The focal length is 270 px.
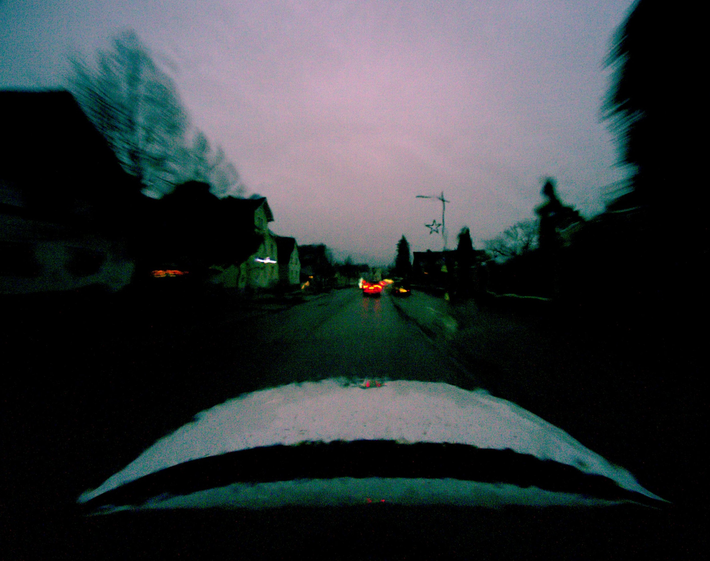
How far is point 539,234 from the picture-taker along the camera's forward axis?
1092cm

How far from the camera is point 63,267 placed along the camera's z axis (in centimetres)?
1296

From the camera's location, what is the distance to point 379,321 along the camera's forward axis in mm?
10133

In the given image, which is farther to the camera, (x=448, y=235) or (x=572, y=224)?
(x=448, y=235)

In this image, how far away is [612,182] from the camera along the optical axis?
14.4 feet

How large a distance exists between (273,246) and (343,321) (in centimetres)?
3448

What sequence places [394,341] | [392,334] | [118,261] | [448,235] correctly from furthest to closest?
[448,235] → [118,261] → [392,334] → [394,341]

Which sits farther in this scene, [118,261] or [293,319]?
[118,261]

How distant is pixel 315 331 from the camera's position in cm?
826

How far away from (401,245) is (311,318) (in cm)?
5096

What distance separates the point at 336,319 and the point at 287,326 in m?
2.29

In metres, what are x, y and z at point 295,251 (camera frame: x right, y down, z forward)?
(-12.56, -5.29, 51.97)

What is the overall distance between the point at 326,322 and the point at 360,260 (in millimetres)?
38923

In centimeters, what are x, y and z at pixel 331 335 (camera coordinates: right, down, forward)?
(-81, 161, 768)

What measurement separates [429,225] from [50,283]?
22731 mm

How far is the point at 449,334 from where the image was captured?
24.2 ft

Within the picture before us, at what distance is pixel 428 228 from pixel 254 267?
2080 centimetres

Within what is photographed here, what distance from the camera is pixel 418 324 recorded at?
9391mm

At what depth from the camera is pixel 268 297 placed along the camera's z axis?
24531mm

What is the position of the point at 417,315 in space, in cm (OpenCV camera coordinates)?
(251, 157, 1159)

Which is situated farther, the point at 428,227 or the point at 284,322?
the point at 428,227

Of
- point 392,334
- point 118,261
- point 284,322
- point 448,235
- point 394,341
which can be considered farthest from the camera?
point 448,235

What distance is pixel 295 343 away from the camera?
263 inches
